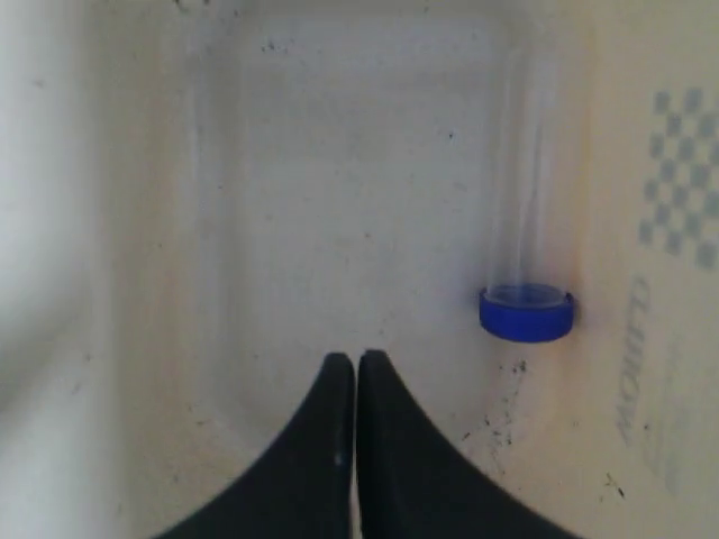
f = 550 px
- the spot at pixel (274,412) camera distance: 0.242 m
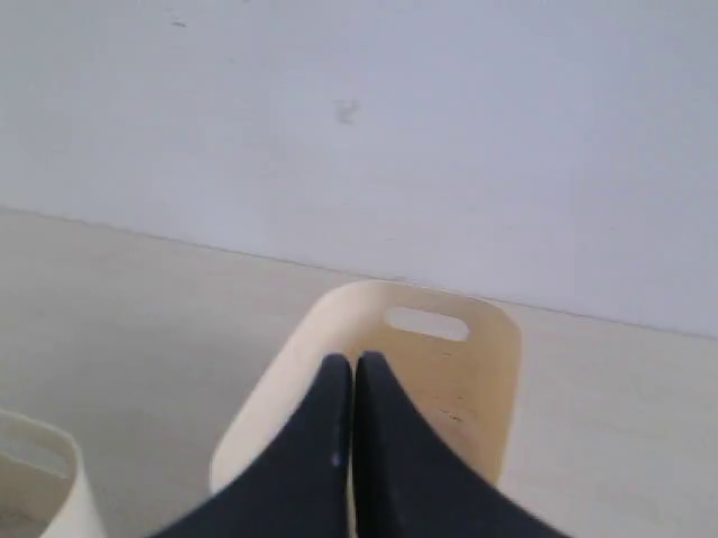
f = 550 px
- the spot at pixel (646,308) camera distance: 0.619 m
